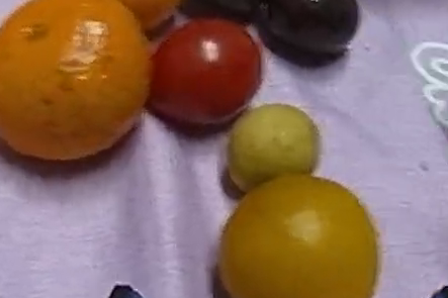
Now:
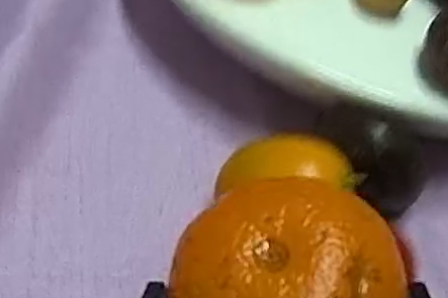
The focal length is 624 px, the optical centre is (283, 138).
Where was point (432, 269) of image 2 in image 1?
[288, 63]
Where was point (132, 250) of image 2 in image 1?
out of view
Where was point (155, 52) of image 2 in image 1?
out of view
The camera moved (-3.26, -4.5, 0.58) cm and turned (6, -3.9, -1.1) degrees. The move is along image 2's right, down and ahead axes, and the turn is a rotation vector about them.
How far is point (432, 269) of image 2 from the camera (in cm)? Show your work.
In image 1: (288, 63)
Lens distortion: too large to triangulate
Depth ≈ 19.3 cm
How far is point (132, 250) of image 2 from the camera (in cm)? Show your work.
In image 1: out of view, so can't triangulate
Depth ≈ 17.7 cm
